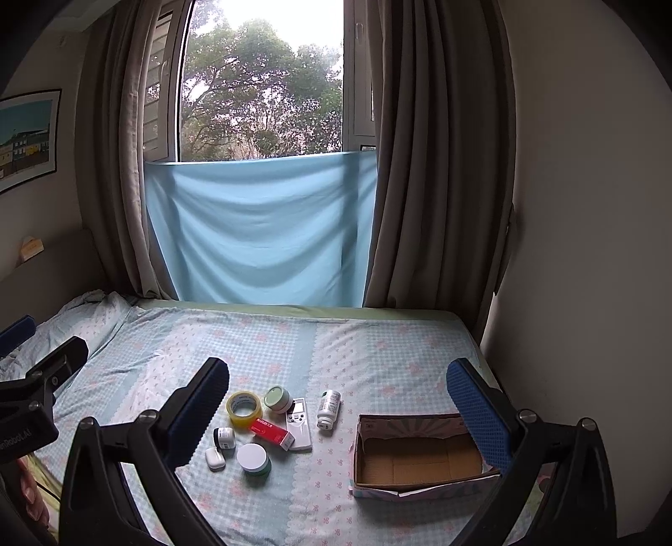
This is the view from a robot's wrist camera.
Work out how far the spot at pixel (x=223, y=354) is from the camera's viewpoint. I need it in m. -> about 0.806 meters
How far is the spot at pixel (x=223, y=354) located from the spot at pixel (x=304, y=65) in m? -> about 1.271 meters
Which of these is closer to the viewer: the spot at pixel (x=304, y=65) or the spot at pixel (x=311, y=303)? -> the spot at pixel (x=304, y=65)
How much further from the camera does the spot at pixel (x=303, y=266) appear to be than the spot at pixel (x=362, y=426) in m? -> about 0.717 meters
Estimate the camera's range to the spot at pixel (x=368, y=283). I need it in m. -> about 1.077 meters
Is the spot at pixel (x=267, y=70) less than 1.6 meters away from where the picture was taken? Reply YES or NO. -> YES
